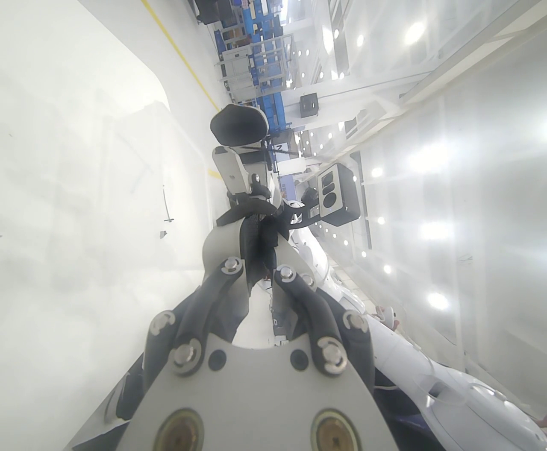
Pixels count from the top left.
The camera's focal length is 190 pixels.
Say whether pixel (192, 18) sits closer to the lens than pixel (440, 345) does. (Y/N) Y
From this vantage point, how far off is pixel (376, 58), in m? About 5.65 m from the camera.
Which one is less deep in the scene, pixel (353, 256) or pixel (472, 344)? Closer: pixel (472, 344)
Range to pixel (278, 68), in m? It's roughly 5.21 m from the lens.
